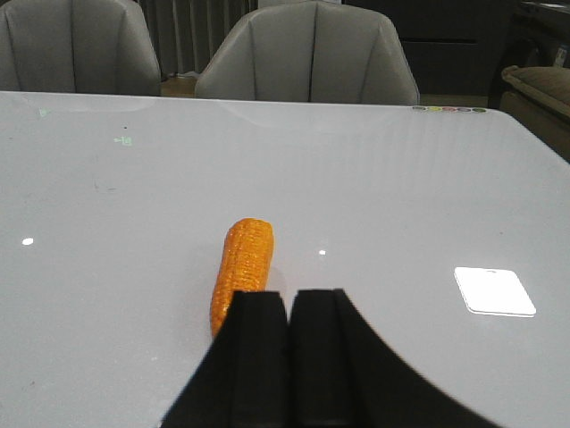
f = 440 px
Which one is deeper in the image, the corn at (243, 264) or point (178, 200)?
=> point (178, 200)
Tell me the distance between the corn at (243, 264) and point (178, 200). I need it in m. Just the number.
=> 0.203
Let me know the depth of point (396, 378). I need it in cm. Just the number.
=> 8.1
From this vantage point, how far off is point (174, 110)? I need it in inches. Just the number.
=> 31.0
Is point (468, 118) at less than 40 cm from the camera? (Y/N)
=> N.
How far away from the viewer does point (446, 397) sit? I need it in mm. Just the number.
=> 76
